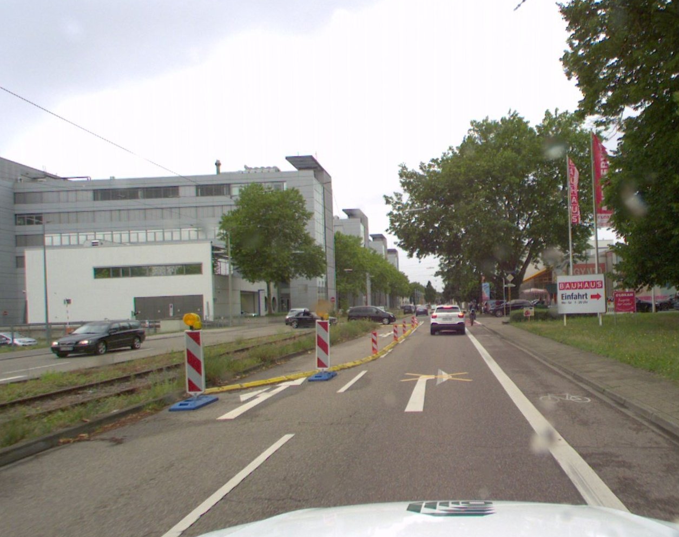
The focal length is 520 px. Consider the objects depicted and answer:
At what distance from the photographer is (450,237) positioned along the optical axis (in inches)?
1980

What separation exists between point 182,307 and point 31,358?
144 feet

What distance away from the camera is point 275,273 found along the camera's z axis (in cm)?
6766

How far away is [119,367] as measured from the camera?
1787 centimetres

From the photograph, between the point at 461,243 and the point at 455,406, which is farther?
the point at 461,243

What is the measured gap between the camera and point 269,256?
68.0 m

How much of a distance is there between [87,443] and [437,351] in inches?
451

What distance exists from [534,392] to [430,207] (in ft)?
147

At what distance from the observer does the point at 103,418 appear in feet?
26.9

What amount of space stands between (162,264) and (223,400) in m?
64.7

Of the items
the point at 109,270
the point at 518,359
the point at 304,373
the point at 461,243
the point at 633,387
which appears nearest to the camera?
the point at 633,387

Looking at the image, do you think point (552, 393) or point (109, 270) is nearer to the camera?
point (552, 393)

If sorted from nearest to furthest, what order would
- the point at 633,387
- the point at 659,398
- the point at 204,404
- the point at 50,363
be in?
the point at 659,398 → the point at 633,387 → the point at 204,404 → the point at 50,363

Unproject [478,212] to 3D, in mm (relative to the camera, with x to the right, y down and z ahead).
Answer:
(12420, -4959, 45405)

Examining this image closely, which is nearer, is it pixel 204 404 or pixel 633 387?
pixel 633 387

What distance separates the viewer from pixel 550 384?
29.6ft

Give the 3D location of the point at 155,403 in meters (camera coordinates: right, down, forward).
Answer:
(-2.91, 2.20, 9.25)

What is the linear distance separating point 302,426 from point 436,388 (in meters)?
3.22

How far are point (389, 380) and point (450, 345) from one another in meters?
8.94

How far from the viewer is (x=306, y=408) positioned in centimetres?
820

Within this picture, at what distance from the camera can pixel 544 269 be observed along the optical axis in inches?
2877

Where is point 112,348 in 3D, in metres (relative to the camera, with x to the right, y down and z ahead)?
(-9.64, 3.56, 25.36)

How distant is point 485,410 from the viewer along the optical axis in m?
7.10
